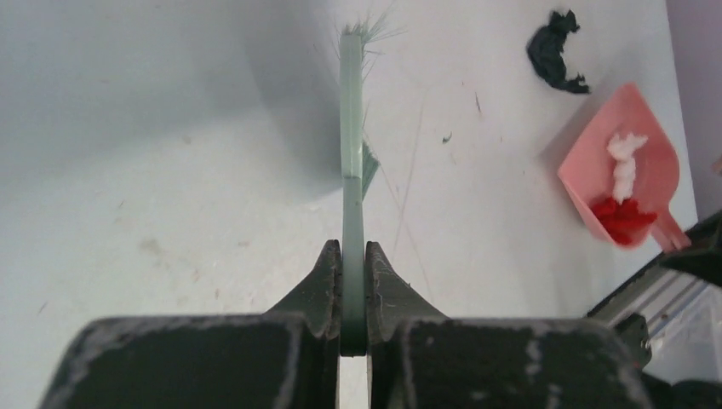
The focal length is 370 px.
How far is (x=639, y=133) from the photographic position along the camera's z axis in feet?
1.304

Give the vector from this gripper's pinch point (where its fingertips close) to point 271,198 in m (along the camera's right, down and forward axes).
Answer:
(-0.063, -0.023, 0.108)

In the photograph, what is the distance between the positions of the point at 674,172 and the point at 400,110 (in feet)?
1.091

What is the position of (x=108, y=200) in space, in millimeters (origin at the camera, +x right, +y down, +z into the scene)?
(-152, -3, 217)

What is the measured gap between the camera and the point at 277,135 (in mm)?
256

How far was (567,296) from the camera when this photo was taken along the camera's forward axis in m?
0.398

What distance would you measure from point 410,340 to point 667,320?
61.5 centimetres

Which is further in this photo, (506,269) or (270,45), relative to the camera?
(506,269)

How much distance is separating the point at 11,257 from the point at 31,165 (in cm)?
5.2

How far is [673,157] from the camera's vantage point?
400 millimetres

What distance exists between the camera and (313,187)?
27.0cm

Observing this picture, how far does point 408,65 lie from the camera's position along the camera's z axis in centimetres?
29.5

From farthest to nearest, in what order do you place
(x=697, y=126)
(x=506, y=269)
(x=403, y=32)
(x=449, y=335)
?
(x=697, y=126), (x=506, y=269), (x=403, y=32), (x=449, y=335)

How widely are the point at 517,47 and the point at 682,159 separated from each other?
0.313 meters

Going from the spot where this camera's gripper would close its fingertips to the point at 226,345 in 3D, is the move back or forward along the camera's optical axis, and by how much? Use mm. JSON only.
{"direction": "back", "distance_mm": 116}

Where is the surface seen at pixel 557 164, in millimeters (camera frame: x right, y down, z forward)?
(201, -43, 376)

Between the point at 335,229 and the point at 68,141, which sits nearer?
the point at 68,141

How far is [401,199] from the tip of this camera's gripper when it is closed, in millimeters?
157

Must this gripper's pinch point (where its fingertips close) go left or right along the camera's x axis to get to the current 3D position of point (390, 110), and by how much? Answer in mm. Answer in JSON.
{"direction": "right", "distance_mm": 23}

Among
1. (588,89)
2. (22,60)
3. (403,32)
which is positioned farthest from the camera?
(588,89)

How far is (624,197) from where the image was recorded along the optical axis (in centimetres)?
38.7

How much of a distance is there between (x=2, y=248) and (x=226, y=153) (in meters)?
0.129

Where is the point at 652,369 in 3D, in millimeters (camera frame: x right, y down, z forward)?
(377, 212, 471)

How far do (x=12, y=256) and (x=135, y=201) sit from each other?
0.217 feet

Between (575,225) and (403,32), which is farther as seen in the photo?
(575,225)

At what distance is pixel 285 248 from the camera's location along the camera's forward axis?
0.264m

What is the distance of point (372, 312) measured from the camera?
0.079m
